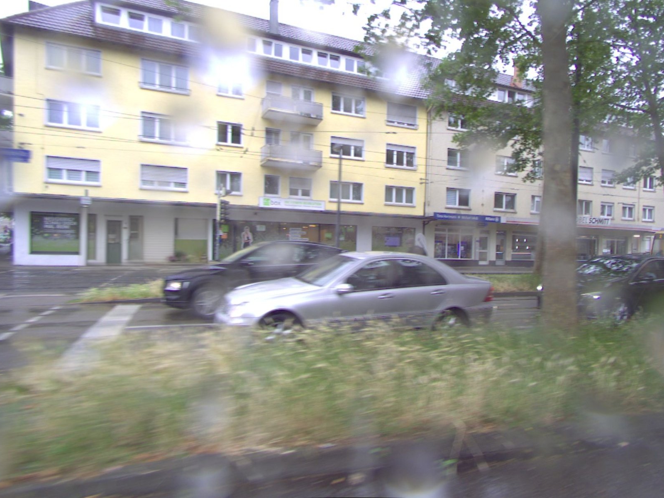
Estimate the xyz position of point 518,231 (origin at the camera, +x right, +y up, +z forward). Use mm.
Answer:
(16474, 1477, 35023)

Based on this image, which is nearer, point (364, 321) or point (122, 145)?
point (364, 321)

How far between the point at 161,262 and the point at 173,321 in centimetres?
1704

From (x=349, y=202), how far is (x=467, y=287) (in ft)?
68.7

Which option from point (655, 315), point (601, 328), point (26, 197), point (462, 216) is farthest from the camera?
point (462, 216)

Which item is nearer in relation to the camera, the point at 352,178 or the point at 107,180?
the point at 107,180

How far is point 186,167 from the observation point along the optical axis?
23.8 metres

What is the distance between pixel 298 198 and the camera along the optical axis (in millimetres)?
24637

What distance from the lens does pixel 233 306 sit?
5654 millimetres

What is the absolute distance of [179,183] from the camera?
23.9m

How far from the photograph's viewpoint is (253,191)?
25.1 meters

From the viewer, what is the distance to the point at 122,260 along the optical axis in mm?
22920

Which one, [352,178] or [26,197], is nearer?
[26,197]

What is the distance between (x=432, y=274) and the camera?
258 inches

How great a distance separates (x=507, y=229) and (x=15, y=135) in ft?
103

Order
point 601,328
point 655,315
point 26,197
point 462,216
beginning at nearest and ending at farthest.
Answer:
point 601,328
point 655,315
point 26,197
point 462,216

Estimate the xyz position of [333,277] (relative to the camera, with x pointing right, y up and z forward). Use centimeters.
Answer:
(3, -38, 576)

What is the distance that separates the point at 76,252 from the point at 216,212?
781cm

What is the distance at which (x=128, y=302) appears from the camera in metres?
9.75

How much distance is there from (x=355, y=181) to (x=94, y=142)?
14960 millimetres

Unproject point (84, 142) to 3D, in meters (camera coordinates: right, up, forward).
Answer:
(-12.86, 5.32, 22.15)

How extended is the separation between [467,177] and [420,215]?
5.93 m

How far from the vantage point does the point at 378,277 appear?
20.1 ft
